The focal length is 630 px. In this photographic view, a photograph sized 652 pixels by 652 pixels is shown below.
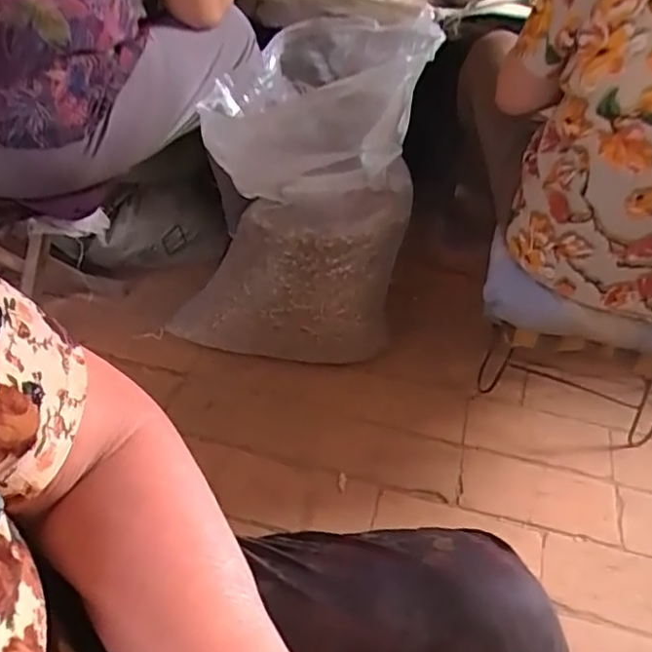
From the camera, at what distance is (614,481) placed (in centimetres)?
100.7

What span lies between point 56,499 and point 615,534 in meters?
0.856

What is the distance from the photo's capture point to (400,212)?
3.091 ft

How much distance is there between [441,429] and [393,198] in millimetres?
398

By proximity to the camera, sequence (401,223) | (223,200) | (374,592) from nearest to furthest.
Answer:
(374,592)
(401,223)
(223,200)

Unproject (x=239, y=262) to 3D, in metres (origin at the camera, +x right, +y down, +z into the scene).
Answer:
(-0.141, -0.103, 1.023)

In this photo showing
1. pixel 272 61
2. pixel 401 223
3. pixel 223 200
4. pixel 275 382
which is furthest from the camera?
pixel 223 200

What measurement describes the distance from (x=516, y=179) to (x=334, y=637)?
2.917ft

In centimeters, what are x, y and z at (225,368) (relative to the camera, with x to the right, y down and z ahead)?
(-17.7, 7.6, 110.4)

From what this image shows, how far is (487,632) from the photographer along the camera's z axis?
318 mm

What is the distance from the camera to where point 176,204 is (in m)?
1.186

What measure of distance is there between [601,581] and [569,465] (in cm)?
19.6

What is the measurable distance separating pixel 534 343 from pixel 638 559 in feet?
1.132

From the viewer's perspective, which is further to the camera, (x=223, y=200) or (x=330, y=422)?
(x=223, y=200)

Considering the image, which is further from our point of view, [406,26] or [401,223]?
[401,223]

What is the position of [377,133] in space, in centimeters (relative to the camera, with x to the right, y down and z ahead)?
(7.0, -26.1, 85.0)

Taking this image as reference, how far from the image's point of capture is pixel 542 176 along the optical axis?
0.862 meters

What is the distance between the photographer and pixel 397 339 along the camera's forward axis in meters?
1.126

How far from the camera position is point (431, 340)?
3.760ft

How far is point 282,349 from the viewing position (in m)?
1.065

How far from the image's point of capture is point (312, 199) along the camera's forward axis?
96.4 centimetres

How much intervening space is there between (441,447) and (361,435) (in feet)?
0.431

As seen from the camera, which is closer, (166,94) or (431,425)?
(166,94)
